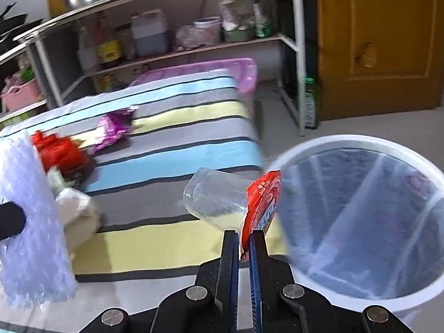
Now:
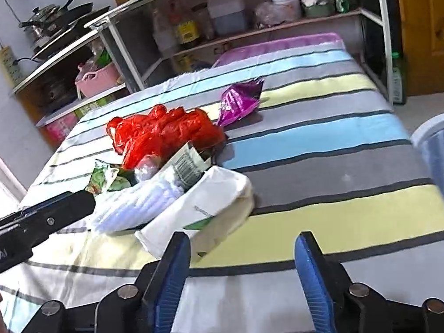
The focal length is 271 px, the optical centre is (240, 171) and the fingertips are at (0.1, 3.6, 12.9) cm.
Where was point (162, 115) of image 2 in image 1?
[40, 140]
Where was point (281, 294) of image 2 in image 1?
[106, 302]
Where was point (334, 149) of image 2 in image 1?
[178, 174]
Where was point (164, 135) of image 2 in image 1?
[40, 158]
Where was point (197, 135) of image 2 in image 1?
[64, 159]
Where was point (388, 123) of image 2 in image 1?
[242, 149]
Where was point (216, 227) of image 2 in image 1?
[64, 241]
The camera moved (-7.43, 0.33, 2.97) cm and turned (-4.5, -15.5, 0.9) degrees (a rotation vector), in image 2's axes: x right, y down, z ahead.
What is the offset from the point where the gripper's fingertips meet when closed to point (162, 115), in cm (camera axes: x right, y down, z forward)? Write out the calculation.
Same point in image 1: (40, 140)
Lens distortion: too large to triangulate
Estimated depth ≈ 25.0 cm
Right of the camera ≈ -7.6 cm
Down from the camera ≈ -5.4 cm
Offset = (right, down, depth) − fingertips = (-7.6, -5.4, 25.0) − (0.1, 3.6, 12.9) = (-7.7, -9.0, 12.1) cm
If I closed now, would that point be between the fingertips? no
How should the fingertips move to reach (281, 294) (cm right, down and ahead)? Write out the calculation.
Same point in image 1: (106, 302)
Lens distortion: too large to triangulate
Estimated depth ≈ 15.7 cm
Right of the camera ≈ 2.6 cm
Down from the camera ≈ 7.7 cm
Offset = (right, down, depth) − fingertips = (2.6, 7.7, 15.7) − (0.1, 3.6, 12.9) = (2.5, 4.1, 2.8) cm
If I closed now, would that point be between the fingertips? no
